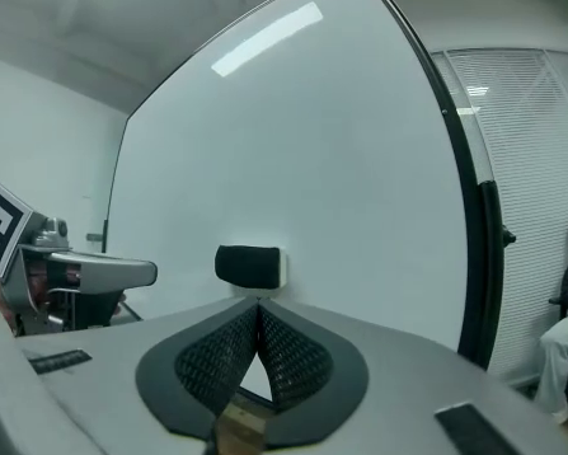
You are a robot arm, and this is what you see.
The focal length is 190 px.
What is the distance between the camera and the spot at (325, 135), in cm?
23.7 cm
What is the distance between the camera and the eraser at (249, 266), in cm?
24.4 cm
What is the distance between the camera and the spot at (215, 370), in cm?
7.2 cm
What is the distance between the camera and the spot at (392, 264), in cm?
19.9 cm
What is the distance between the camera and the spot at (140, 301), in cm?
46.2 cm
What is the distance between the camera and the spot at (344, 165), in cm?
22.6 cm
